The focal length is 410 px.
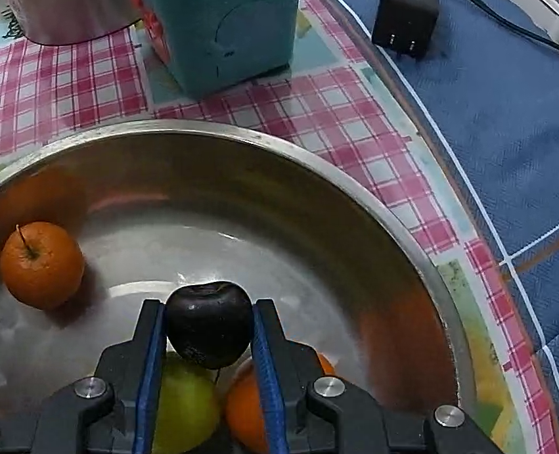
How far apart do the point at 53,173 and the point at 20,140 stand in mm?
69

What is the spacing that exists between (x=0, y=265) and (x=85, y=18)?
18.2cm

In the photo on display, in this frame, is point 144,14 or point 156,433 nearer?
point 156,433

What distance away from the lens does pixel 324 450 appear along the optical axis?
69 millimetres

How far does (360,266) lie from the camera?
157mm

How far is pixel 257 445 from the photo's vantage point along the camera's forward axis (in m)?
0.121

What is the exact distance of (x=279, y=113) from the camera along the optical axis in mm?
213

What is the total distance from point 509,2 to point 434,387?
35.2 cm

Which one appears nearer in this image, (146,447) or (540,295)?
(146,447)

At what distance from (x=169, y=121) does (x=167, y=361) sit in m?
0.098

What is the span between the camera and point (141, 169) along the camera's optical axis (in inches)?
6.56

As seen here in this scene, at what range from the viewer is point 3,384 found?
13.8 cm

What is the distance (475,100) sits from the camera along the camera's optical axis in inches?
8.94

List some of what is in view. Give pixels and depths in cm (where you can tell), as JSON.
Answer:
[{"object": "dark plum-like fruit", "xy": [208, 326], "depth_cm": 11.0}, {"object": "green fruit", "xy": [187, 405], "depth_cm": 11.4}, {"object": "orange", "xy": [249, 408]}]

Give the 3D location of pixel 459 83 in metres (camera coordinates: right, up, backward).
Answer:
(0.120, 0.089, -0.232)

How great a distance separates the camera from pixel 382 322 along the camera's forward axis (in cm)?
15.2

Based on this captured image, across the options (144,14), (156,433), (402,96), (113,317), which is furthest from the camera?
(402,96)

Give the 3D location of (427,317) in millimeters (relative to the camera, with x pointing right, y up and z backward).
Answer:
(54, -32, -137)
